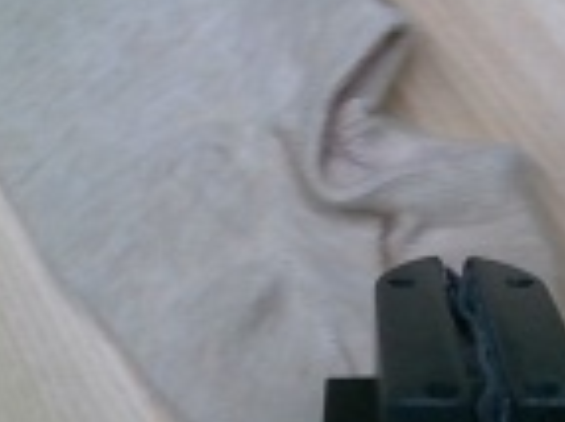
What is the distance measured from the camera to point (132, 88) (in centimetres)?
19.5

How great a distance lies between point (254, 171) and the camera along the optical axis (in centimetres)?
18.0

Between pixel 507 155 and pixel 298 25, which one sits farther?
pixel 298 25

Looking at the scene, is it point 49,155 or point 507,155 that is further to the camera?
point 49,155

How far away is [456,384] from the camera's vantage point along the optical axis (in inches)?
2.60

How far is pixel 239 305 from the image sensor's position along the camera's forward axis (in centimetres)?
17.2

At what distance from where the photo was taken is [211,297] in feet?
0.57

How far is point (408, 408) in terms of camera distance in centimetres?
6.4

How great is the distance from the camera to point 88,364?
177mm

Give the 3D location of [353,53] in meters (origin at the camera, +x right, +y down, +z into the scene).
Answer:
(0.015, -0.033, 0.182)

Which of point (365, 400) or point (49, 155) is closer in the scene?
point (365, 400)

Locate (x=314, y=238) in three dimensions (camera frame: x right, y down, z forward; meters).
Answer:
(0.007, 0.006, 0.172)

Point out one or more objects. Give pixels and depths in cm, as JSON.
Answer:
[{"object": "sock", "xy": [160, 132], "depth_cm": 18.9}]

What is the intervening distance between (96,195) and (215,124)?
2.9 centimetres

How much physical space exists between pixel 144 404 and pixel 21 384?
2.7 centimetres

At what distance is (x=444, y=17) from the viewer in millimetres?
180
